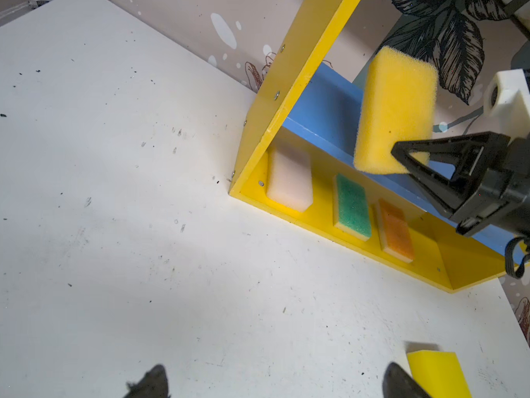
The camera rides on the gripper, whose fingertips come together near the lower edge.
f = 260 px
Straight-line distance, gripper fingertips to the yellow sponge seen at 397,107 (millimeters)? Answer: Looks like 271 mm.
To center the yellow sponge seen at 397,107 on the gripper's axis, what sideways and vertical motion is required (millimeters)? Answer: It's 130 mm right and 68 mm up in the gripper's frame.
